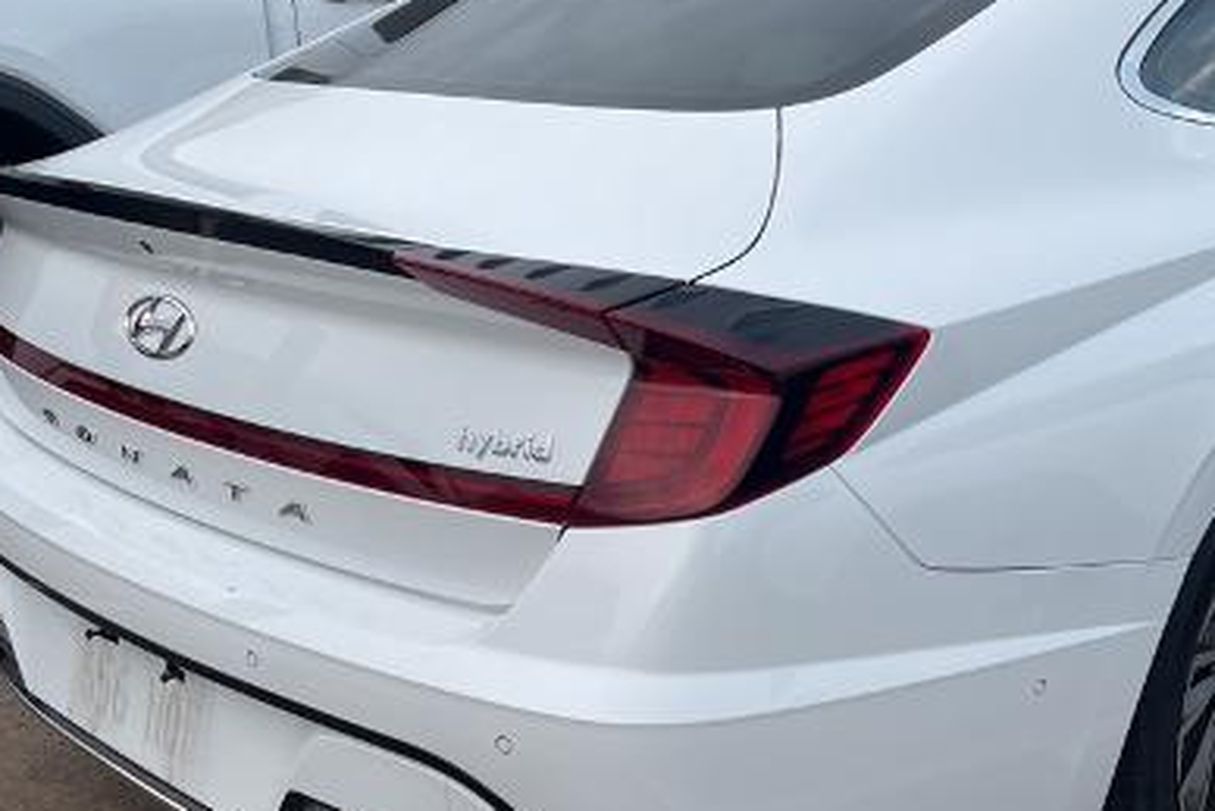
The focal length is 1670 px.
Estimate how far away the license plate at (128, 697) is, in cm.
224.1
